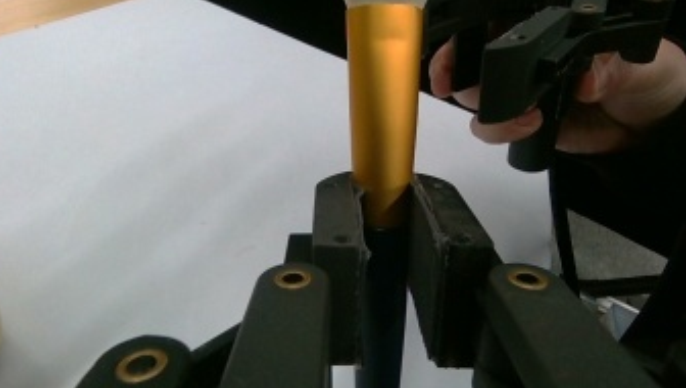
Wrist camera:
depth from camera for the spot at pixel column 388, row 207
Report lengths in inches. 3.6
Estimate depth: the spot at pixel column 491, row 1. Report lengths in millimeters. 196
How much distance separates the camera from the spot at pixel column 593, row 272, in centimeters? 136.7
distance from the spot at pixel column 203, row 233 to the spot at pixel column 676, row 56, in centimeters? 29.2
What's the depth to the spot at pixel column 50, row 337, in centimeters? 20.7
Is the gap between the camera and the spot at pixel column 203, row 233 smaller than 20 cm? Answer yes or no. no
